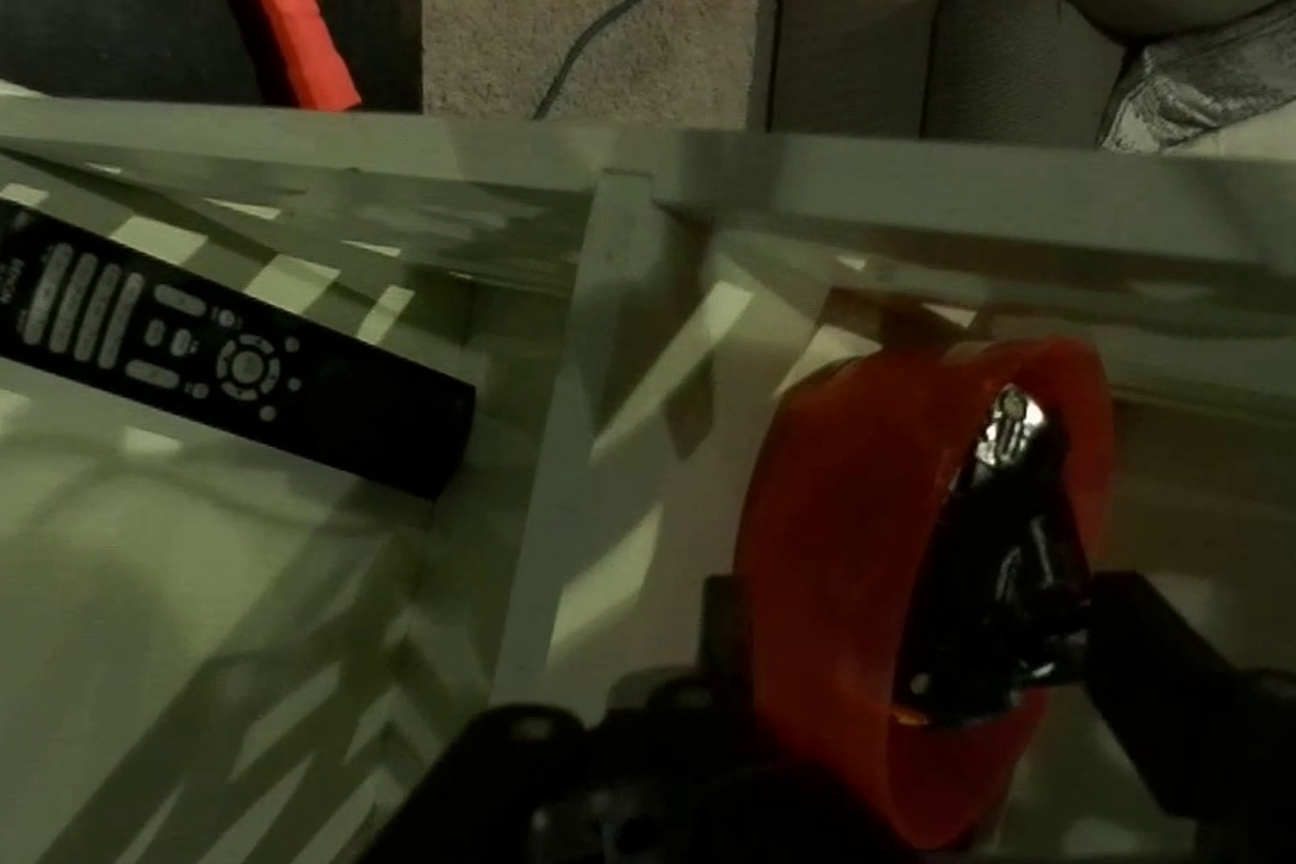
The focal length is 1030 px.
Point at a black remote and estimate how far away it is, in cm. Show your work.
Pixel: (187, 350)
Endpoints: (162, 411), (211, 280)
Span in the image = √((211 - 162)² + (411 - 280)²) = 140 px
Actual span ≈ 5.4 cm
Depth = focal length · actual span / span in the image = 1030 · 5.4 / 140 = 39.7 cm
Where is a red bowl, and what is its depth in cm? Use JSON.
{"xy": [831, 546], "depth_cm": 20.3}
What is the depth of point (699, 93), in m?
1.349
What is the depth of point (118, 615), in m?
0.427
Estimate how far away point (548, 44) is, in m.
1.146
